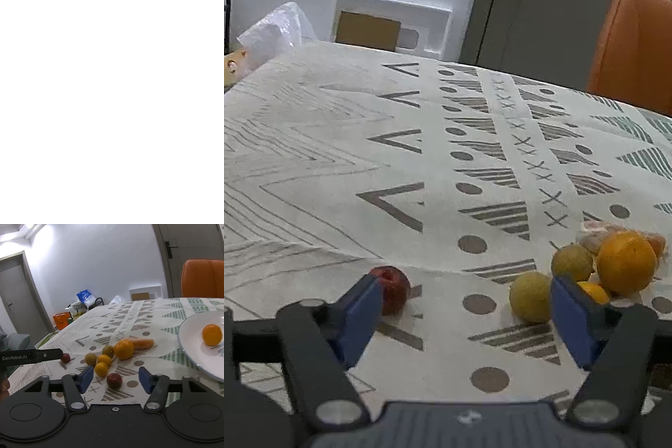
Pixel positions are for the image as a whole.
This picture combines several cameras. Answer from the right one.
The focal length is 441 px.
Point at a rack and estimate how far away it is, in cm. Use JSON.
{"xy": [227, 20], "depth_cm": 156.0}
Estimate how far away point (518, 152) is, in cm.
38.3
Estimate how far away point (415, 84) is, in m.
0.46
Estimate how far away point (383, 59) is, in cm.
49.8
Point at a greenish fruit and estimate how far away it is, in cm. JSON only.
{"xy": [530, 296], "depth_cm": 22.4}
